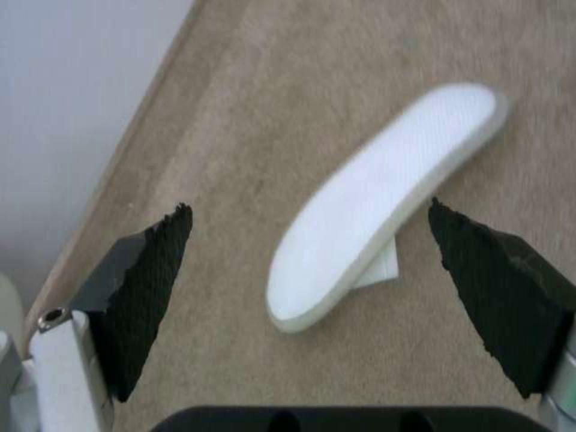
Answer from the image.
I want to know how far the point at [174, 404] is from the flat white slipper located at [384, 197]. 28.7 cm
Estimate the distance between the camera and the point at [405, 313]. 25.9 cm
What is the true 3D distance from the point at [174, 43] to the point at [303, 266]? 49.1 cm
Please estimate how far the point at [183, 101] lies from the point at [495, 62]. 46.8 cm
Next: the point at [174, 43] or the flat white slipper located at [384, 197], which is closer to the camera? The flat white slipper located at [384, 197]
